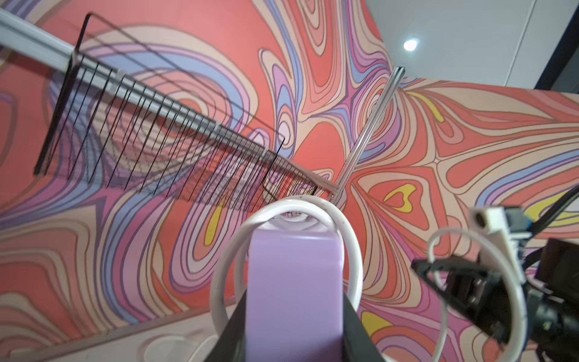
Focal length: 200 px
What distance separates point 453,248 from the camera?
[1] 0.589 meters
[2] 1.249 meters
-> [1] 0.589 meters
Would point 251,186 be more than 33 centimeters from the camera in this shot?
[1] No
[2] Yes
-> [2] Yes
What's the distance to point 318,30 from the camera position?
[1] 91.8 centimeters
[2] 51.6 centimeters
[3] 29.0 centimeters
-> [2] 51.6 centimeters
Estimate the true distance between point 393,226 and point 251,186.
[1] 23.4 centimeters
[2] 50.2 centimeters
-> [2] 50.2 centimeters
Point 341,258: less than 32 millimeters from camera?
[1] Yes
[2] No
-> [2] No
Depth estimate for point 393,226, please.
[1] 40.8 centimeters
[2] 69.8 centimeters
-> [2] 69.8 centimeters
